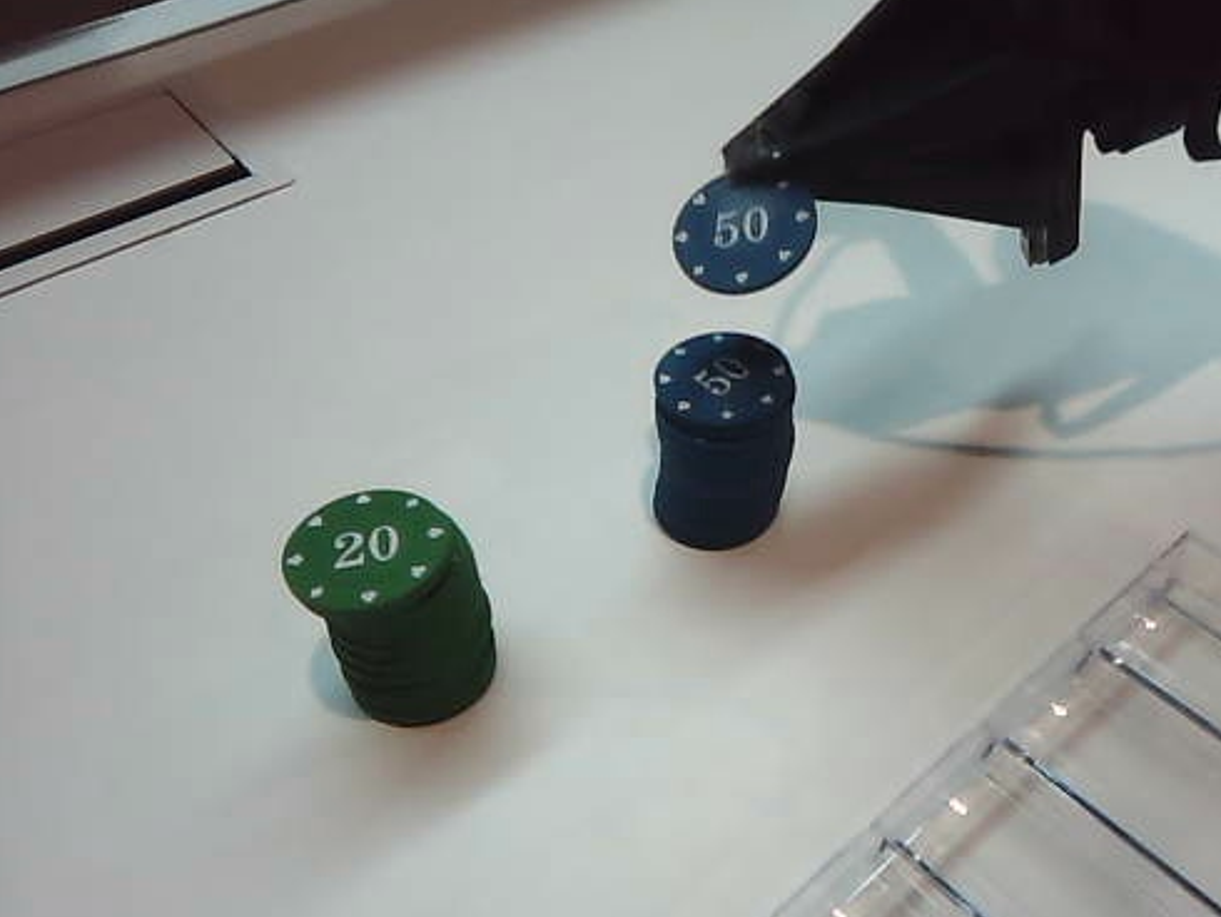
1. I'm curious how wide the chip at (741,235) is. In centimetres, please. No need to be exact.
4 cm
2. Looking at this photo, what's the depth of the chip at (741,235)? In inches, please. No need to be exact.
11 in
